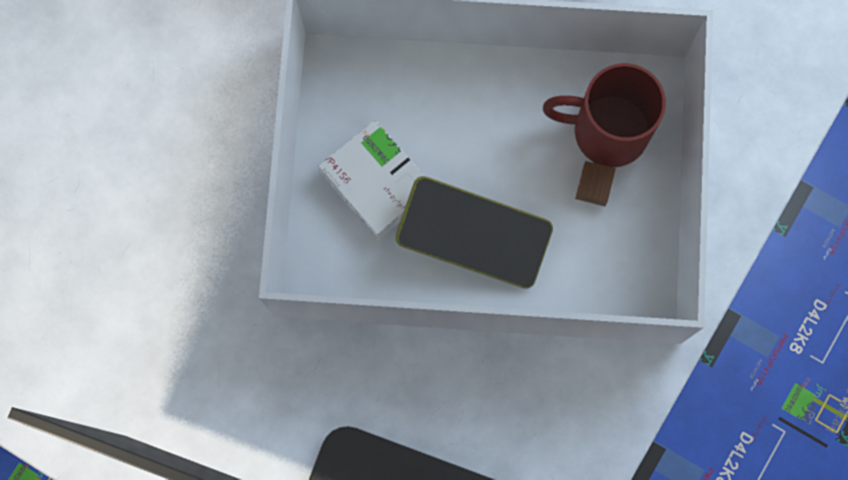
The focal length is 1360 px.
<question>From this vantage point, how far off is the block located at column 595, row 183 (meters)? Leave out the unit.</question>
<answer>1.34</answer>
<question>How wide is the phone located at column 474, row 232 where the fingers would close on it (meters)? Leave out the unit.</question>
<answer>0.07</answer>
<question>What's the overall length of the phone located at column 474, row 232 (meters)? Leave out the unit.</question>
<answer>0.15</answer>
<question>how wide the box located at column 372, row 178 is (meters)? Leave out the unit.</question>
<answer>0.08</answer>
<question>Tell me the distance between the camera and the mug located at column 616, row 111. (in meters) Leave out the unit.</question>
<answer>1.38</answer>
